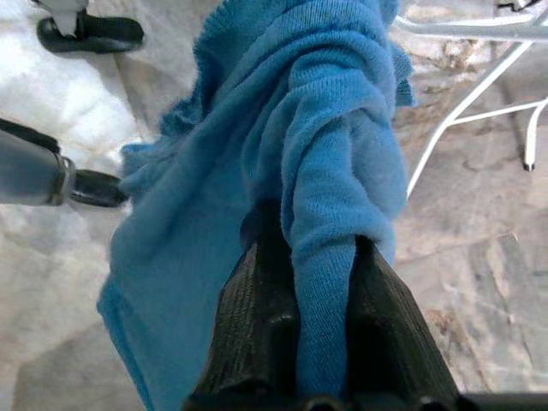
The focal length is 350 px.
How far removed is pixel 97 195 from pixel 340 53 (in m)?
0.707

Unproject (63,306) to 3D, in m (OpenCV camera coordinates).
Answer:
(-0.417, 0.209, 0.695)

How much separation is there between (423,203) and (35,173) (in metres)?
0.879

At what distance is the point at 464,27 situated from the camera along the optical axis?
66.4 centimetres

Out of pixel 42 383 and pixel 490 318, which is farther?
pixel 490 318

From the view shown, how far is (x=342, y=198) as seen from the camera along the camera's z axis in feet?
0.209

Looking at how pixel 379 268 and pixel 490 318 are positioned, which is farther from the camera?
pixel 490 318

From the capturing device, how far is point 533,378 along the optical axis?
3.560 ft

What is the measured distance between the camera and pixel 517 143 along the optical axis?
3.405ft

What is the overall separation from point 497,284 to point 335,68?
118.4 cm

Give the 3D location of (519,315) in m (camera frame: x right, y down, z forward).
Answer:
(0.749, 0.346, 1.059)

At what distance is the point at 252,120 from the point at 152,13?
0.782 metres

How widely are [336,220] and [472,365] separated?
1.202 m

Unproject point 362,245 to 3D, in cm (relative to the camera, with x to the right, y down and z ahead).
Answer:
(1.7, 0.8, 6.6)

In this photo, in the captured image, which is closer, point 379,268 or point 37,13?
point 379,268

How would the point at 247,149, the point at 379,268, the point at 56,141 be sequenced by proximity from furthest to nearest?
1. the point at 56,141
2. the point at 247,149
3. the point at 379,268

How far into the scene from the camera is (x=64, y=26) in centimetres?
60.4

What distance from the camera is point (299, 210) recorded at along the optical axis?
0.065 m

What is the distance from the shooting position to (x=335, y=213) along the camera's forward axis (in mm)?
62

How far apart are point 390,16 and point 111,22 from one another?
75.0cm

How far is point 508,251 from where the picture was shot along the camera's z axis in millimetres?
1039

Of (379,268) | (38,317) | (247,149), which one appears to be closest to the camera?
(379,268)

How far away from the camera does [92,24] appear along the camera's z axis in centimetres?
66.6
